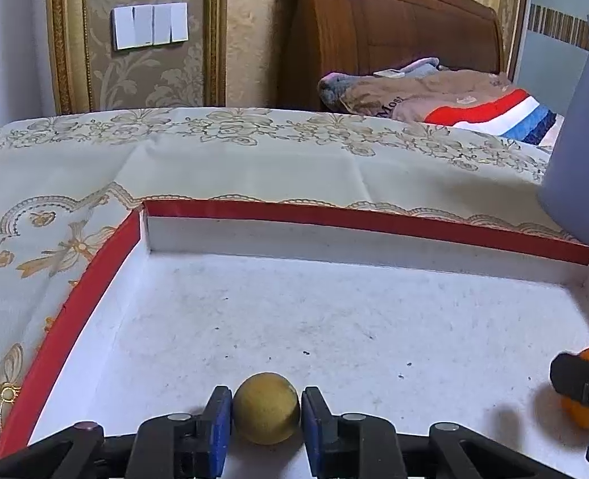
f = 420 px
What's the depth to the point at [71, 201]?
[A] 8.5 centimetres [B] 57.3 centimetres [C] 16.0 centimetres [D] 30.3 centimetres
[D] 30.3 centimetres
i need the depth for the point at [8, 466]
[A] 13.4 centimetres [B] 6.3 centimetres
[B] 6.3 centimetres
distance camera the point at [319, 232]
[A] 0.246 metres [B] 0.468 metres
[A] 0.246 metres
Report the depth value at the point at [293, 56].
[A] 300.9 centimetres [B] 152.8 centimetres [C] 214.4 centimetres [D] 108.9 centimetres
[D] 108.9 centimetres
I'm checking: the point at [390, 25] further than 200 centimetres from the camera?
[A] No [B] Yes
[A] No
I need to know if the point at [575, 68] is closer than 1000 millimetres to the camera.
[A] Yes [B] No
[B] No
